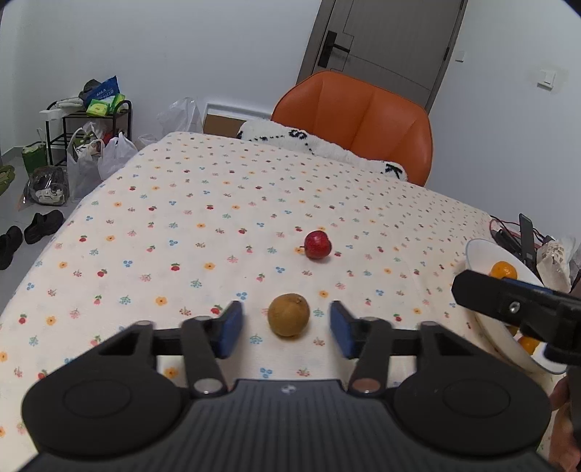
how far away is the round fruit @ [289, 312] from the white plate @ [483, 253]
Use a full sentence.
The vector from the white plate @ [483, 253] to the round fruit @ [289, 312] has a length of 27.8 cm.
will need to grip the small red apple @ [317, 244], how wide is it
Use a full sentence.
The small red apple @ [317, 244] has a width of 2.2 cm.
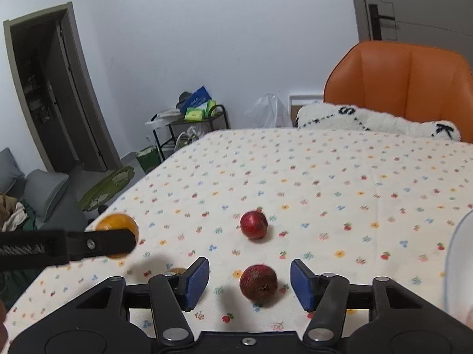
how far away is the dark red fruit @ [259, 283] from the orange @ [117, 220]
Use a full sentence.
The vector from the orange @ [117, 220] to the dark red fruit @ [259, 283] has a length of 11.5 cm.
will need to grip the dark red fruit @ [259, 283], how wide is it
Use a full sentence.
The dark red fruit @ [259, 283] has a width of 2.5 cm.
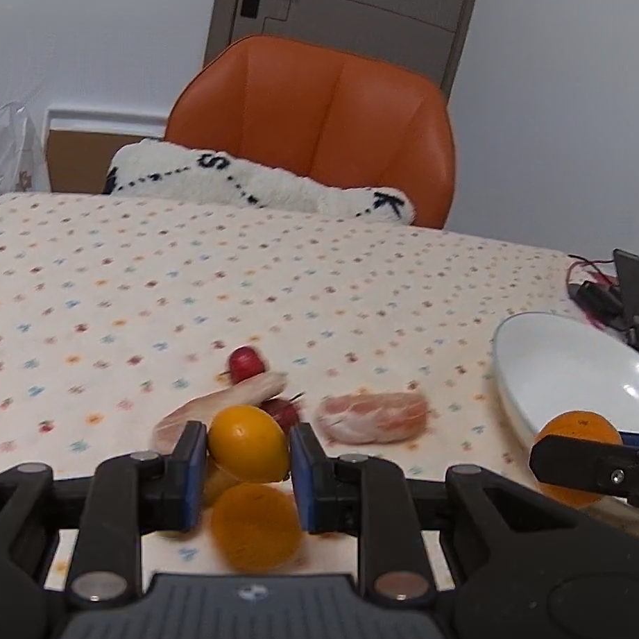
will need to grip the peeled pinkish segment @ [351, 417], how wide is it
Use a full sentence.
The peeled pinkish segment @ [351, 417] has a width of 2.7 cm.
